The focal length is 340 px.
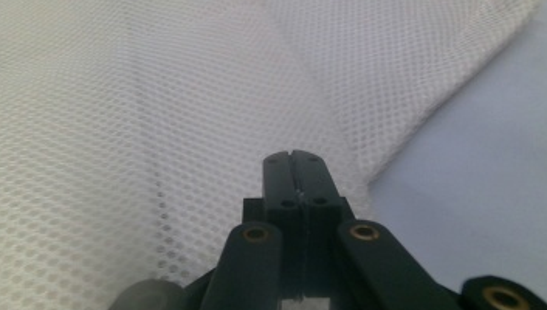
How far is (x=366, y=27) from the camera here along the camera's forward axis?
195 mm

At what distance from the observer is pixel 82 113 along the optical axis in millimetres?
160

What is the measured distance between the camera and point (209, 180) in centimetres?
13.1

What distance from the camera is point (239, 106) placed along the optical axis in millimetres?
163

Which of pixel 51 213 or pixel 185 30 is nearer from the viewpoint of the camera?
pixel 51 213

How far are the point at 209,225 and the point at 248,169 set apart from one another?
0.100ft

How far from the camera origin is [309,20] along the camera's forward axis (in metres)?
0.20

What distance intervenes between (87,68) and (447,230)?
19.0cm

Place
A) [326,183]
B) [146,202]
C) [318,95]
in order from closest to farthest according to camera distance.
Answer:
[326,183] → [146,202] → [318,95]

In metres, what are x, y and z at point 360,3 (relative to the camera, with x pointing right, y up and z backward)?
(0.052, 0.091, -0.205)

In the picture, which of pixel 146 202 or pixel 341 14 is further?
pixel 341 14

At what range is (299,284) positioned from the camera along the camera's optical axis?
0.08 metres

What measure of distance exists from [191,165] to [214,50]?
0.254ft

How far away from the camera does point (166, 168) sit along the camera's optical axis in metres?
0.14

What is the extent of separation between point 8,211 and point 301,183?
0.342 feet

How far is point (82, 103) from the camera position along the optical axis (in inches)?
6.42

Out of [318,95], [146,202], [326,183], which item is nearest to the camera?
[326,183]

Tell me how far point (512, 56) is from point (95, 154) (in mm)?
211

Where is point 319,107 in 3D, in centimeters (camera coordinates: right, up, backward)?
(2.2, 2.2, -16.2)

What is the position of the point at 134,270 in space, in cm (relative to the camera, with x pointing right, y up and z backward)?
(-4.1, -3.4, -9.7)

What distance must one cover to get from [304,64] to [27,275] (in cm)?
15.1

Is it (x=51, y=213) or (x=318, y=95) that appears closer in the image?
(x=51, y=213)

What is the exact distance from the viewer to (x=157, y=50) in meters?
0.19
